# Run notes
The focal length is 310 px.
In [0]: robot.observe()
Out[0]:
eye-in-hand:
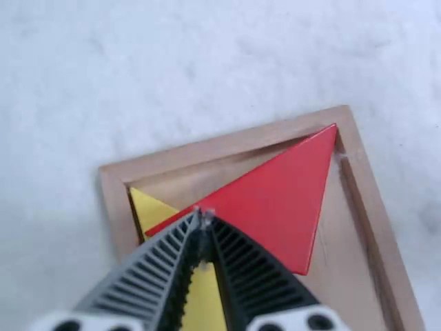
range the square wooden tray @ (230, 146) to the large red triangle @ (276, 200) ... 2.9 centimetres.
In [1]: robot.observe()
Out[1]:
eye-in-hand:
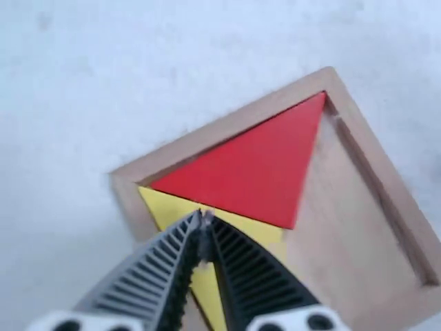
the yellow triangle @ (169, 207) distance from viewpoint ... 13.5 centimetres.
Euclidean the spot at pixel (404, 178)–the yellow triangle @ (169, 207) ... 10.7 centimetres.
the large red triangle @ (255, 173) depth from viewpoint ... 13.6 centimetres.
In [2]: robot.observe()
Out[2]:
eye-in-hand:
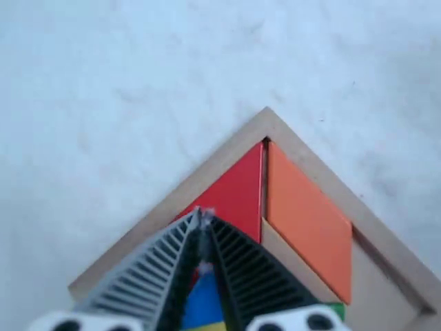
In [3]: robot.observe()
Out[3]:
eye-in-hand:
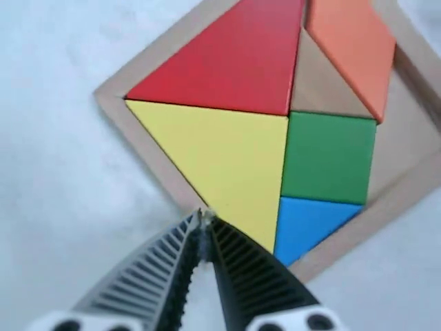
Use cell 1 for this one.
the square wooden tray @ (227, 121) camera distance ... 14.2 centimetres.
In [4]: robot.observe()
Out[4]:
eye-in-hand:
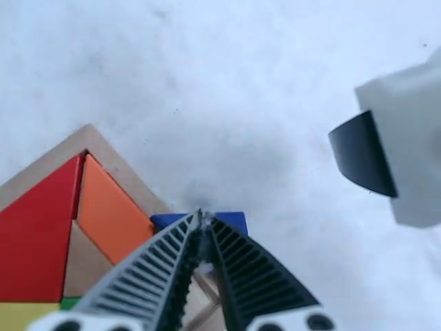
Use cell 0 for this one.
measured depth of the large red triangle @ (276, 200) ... 12.6 centimetres.
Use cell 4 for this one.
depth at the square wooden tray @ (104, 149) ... 14.6 centimetres.
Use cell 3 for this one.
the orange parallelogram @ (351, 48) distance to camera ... 11.7 centimetres.
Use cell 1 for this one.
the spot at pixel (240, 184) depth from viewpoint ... 13.6 centimetres.
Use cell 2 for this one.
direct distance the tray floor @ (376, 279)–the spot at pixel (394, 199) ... 3.3 centimetres.
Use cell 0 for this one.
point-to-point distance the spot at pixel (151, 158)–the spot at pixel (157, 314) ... 6.5 centimetres.
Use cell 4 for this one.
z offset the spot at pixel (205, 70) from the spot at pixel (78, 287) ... 3.0 centimetres.
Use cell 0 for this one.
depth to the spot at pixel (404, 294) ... 13.9 centimetres.
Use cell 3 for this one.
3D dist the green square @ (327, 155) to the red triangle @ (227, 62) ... 5.2 centimetres.
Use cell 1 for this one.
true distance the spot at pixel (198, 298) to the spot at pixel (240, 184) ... 5.1 centimetres.
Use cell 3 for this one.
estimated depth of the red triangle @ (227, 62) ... 12.0 centimetres.
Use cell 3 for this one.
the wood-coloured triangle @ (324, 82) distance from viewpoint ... 11.8 centimetres.
